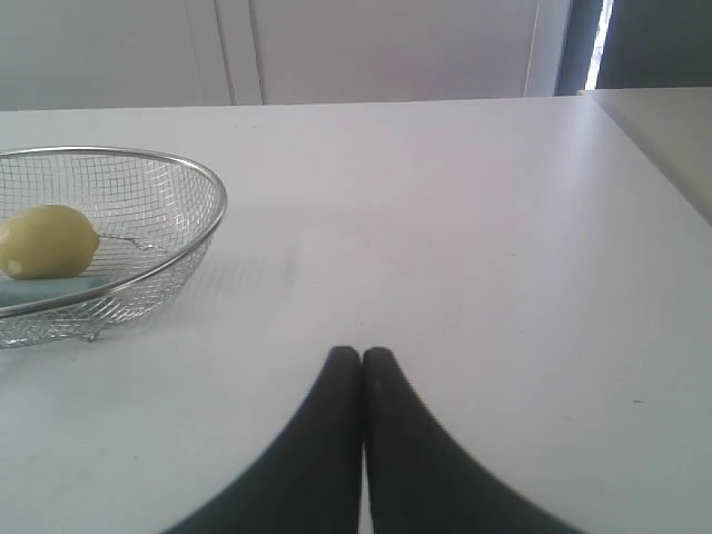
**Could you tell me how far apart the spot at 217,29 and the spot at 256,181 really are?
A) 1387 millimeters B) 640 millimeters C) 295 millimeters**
B) 640 millimeters

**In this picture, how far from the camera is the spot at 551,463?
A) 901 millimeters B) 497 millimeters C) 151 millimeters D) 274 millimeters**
D) 274 millimeters

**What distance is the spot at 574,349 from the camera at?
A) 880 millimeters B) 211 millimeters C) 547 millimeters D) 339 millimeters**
D) 339 millimeters

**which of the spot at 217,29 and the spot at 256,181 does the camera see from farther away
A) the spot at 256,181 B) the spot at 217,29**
B) the spot at 217,29

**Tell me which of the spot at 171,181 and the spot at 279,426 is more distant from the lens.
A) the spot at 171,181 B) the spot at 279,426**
A) the spot at 171,181

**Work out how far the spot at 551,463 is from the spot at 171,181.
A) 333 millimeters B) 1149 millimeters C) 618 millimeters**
A) 333 millimeters

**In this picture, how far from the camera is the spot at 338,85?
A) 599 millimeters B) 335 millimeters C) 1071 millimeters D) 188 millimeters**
C) 1071 millimeters

